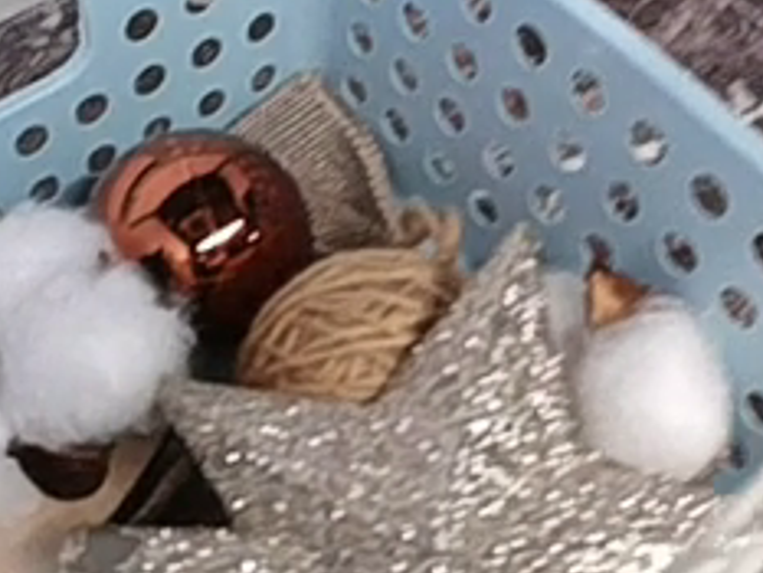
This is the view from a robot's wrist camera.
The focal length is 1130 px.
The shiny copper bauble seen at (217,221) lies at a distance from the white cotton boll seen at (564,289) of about 68 millimeters.
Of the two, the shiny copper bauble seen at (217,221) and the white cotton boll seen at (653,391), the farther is the shiny copper bauble.
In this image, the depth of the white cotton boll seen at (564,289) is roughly 208 millimeters.
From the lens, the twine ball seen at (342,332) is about 184 millimeters away.
